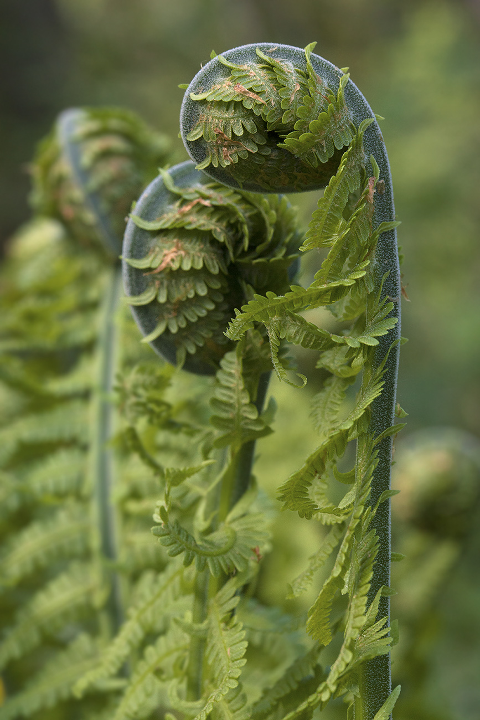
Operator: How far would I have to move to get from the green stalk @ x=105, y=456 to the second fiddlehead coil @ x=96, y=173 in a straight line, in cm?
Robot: 9cm
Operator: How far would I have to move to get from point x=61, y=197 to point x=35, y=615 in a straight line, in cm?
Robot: 13cm
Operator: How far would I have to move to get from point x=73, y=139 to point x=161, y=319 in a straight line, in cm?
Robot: 14cm
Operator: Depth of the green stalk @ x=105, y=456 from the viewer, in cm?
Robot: 34cm
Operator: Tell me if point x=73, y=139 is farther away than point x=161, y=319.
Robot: Yes
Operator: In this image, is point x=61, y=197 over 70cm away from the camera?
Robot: No
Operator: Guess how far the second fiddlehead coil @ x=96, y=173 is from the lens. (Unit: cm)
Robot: 34cm
